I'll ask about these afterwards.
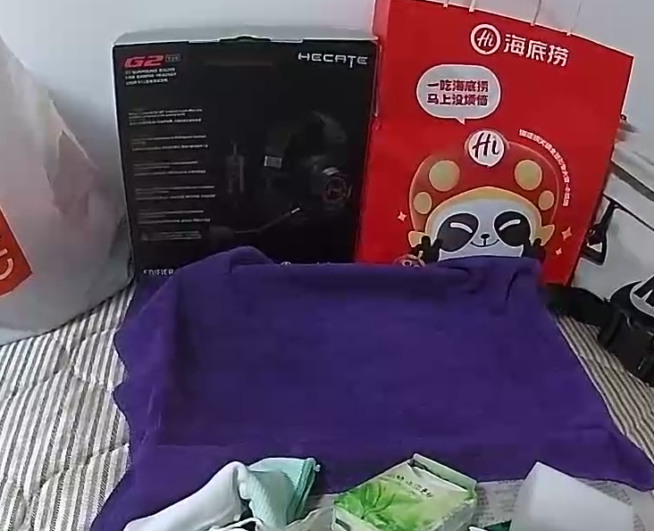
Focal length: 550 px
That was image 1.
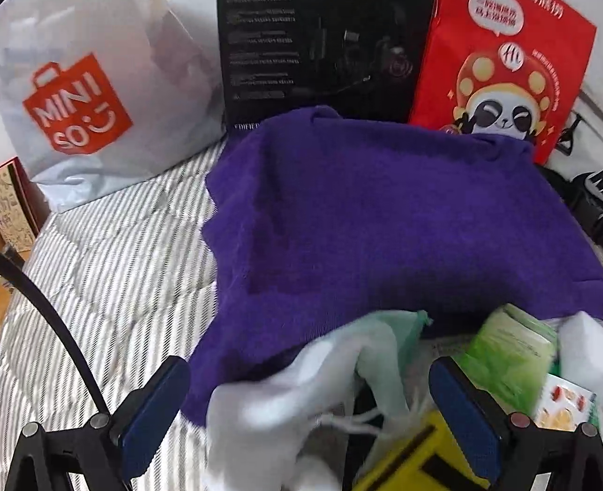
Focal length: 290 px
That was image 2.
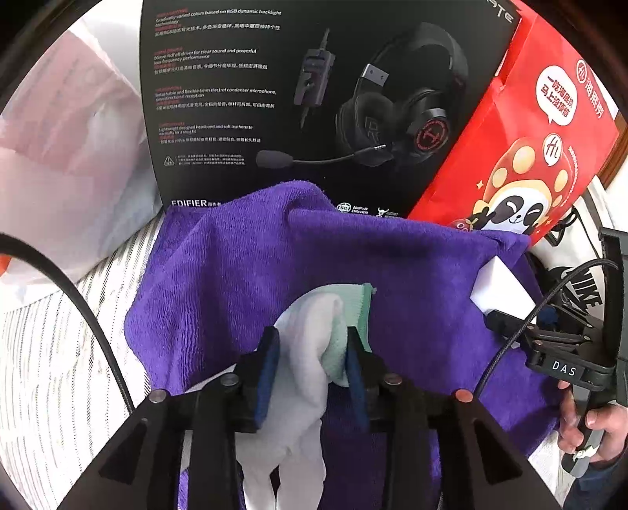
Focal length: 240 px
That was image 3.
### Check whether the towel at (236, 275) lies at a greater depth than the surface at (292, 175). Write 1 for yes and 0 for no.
0

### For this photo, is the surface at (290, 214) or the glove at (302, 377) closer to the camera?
The glove at (302, 377)

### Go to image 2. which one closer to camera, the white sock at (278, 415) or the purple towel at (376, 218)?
The white sock

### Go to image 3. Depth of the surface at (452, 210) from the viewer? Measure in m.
0.177m

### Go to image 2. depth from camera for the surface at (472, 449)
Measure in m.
0.061m

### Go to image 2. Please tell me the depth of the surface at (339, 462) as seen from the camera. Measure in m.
0.103m

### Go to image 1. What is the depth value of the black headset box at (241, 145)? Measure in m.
0.452m

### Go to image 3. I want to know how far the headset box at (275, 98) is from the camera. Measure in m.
0.104m

